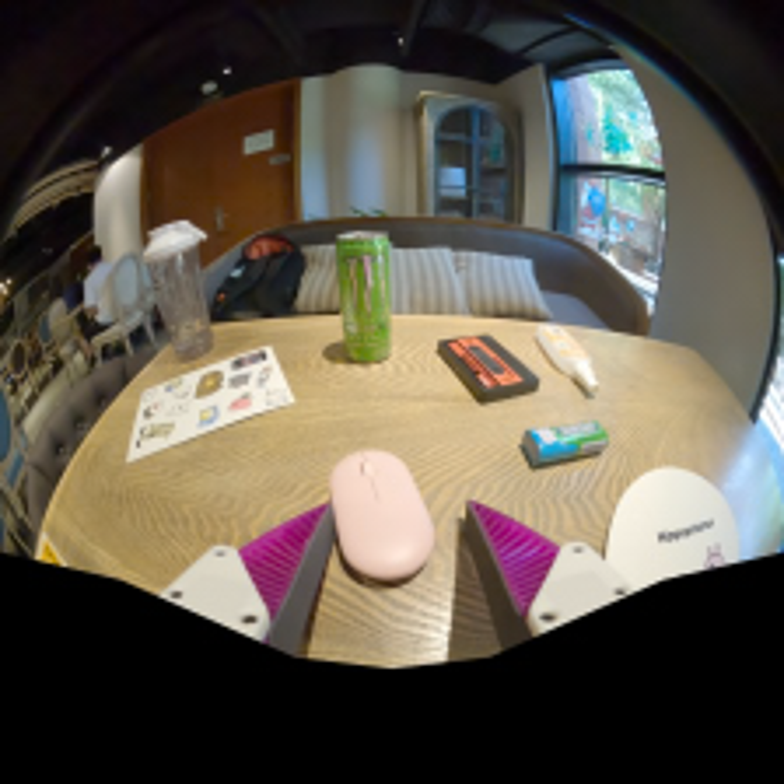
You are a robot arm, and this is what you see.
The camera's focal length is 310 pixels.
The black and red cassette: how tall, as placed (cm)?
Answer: 1.6 cm
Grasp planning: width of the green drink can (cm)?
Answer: 5.4 cm
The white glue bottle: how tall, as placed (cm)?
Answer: 2.4 cm
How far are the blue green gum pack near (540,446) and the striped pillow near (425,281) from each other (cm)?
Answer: 93.8 cm
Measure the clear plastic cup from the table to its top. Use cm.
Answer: 19.9 cm
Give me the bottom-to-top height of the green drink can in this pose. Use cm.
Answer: 14.6 cm
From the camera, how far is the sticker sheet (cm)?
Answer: 30.8 cm
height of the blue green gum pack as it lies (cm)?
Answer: 2.3 cm
